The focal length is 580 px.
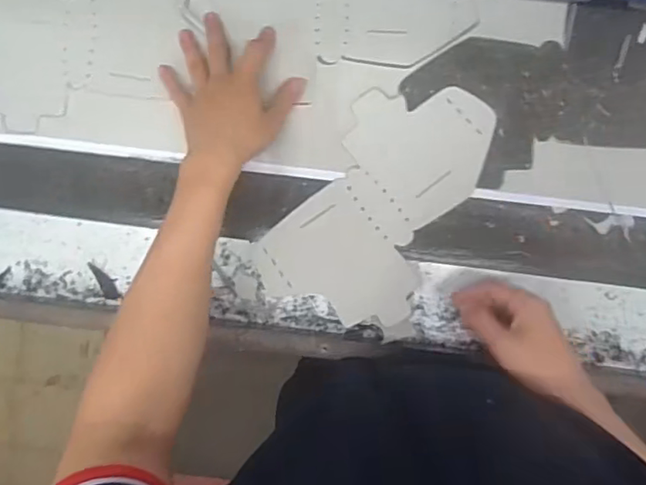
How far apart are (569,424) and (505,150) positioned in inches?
11.64

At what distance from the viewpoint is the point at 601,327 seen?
63.4 centimetres

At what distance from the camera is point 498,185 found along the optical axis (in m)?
0.61

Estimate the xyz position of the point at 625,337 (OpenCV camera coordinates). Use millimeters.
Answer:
(332, 104, 634)

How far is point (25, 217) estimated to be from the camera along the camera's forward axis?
658mm

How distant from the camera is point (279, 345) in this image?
2.072 ft

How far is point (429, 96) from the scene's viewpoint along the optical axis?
60.1 centimetres

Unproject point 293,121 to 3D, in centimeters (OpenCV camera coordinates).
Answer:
(-3.1, -12.7, 61.1)

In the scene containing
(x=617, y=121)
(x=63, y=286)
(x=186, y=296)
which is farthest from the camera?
(x=63, y=286)

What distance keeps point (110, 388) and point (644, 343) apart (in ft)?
1.80

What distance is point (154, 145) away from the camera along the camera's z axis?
65.4 cm

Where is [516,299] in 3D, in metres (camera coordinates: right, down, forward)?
(0.186, 0.054, 0.555)

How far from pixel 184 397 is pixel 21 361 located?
1.52 meters

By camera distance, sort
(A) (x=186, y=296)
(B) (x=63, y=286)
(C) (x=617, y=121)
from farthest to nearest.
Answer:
(B) (x=63, y=286) → (C) (x=617, y=121) → (A) (x=186, y=296)

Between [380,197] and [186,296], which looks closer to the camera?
[186,296]

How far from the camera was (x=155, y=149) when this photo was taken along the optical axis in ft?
2.14

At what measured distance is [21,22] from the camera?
0.62 meters

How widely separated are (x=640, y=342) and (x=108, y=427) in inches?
21.59

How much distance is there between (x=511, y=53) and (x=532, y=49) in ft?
0.07

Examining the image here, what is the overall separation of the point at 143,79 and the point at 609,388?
1.997ft

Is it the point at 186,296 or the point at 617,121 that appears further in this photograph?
the point at 617,121

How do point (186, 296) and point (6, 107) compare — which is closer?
point (186, 296)

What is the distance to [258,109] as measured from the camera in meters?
0.56
